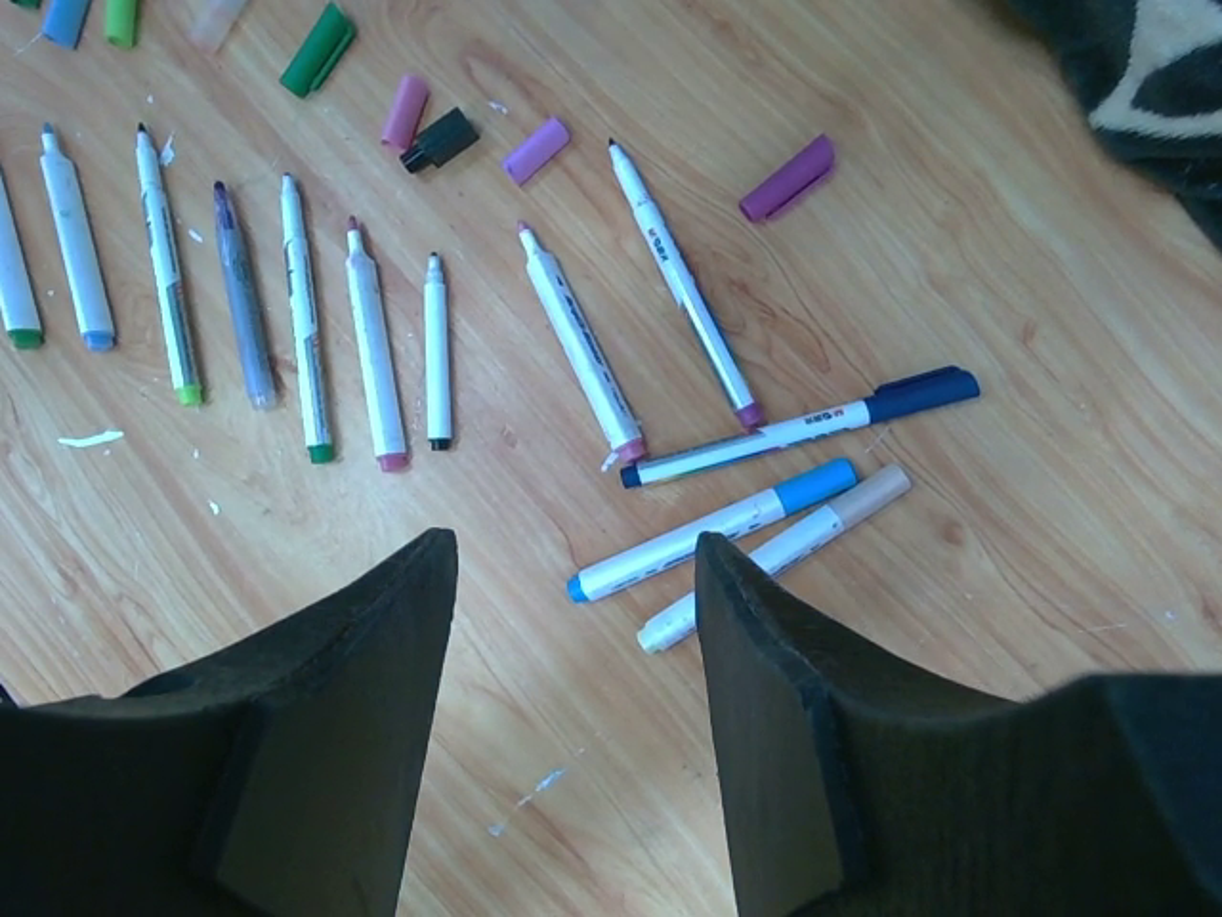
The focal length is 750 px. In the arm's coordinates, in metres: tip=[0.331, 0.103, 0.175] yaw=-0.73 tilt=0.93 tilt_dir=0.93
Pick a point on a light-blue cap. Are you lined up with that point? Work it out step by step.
Light-blue cap: at (829, 478)
Spot straight below the gripper: (634, 521)
Error right in the image ≈ 0.077 m
Error up in the image ≈ 0.018 m
Image right, in the arm's axes = (cos(yaw), sin(yaw)) = (cos(-0.73), sin(-0.73)) = (0.745, -0.667)
Image up, in the arm's axes = (-sin(yaw), cos(yaw)) = (0.667, 0.745)
Move = error right × image right + error up × image up = 0.077 × (0.745, -0.667) + 0.018 × (0.667, 0.745) = (0.069, -0.038) m
Goal = tip + move = (0.331, 0.103) + (0.069, -0.038) = (0.400, 0.065) m
Distance to move = √(0.069² + (-0.038)²) = 0.079 m
Lined up (within 0.02 m)? 0.079 ≥ 0.02, so no
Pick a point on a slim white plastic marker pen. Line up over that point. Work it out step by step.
Slim white plastic marker pen: at (363, 272)
Spot straight below the gripper: (634, 521)
Error right in the image ≈ -0.117 m
Error up in the image ≈ 0.106 m
Image right, in the arm's axes = (cos(yaw), sin(yaw)) = (cos(-0.73), sin(-0.73)) = (0.745, -0.667)
Image up, in the arm's axes = (-sin(yaw), cos(yaw)) = (0.667, 0.745)
Move = error right × image right + error up × image up = -0.117 × (0.745, -0.667) + 0.106 × (0.667, 0.745) = (-0.016, 0.157) m
Goal = tip + move = (0.331, 0.103) + (-0.016, 0.157) = (0.315, 0.260) m
Distance to move = √((-0.016)² + 0.157²) = 0.158 m
Lined up before the move (within 0.02 m)? 0.158 ≥ 0.02, so no
